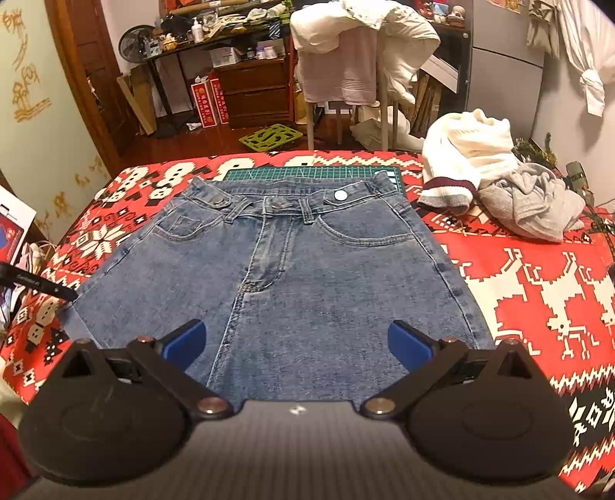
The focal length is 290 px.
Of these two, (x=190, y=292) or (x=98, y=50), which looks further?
(x=98, y=50)

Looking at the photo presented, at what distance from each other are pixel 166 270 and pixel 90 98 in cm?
170.2

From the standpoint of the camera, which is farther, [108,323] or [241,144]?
[241,144]

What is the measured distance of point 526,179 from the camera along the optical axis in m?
0.29

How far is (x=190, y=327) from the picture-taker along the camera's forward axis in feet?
0.37

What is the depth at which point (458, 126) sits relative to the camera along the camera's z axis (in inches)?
13.07

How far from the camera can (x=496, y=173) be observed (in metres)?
0.32

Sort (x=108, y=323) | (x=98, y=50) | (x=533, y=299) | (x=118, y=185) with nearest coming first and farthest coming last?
1. (x=533, y=299)
2. (x=108, y=323)
3. (x=118, y=185)
4. (x=98, y=50)

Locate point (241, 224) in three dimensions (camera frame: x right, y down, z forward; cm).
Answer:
(-7.2, -3.7, 37.0)

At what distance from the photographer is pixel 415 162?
0.45m

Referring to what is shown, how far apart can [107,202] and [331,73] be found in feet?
2.84

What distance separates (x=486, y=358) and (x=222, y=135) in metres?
2.08

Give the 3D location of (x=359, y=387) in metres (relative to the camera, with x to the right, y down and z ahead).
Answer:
(0.053, 0.113, 0.216)

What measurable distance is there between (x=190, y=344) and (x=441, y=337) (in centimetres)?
22.3

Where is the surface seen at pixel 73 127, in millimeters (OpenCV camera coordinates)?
(-1324, -747, 1186)

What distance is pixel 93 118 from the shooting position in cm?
128.0

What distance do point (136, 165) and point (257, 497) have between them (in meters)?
2.25

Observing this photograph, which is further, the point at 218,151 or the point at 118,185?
the point at 218,151

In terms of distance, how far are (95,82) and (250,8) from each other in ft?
4.67

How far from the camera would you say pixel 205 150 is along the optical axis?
5.742 ft

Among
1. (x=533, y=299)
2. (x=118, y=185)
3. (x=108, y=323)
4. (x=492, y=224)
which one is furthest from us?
(x=118, y=185)

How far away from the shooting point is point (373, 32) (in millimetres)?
725

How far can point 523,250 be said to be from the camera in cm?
28.9
